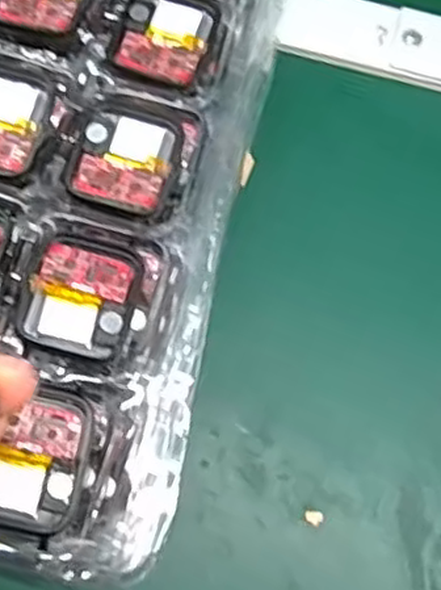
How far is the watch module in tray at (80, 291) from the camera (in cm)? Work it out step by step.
Endpoints: (95, 244), (64, 353)
Actual span ≈ 3.8 cm
Span in the image = √((95 - 64)² + (353 - 244)²) = 113 px
Focal length ≈ 780 px
Distance from the camera = focal length × actual span / span in the image = 780 × 3.8 / 113 = 26.2 cm
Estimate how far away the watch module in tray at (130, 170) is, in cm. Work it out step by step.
Endpoints: (139, 115), (111, 209)
Actual span ≈ 3.6 cm
Span in the image = √((139 - 111)² + (209 - 115)²) = 98 px
Distance from the camera = focal length × actual span / span in the image = 780 × 3.6 / 98 = 28.7 cm
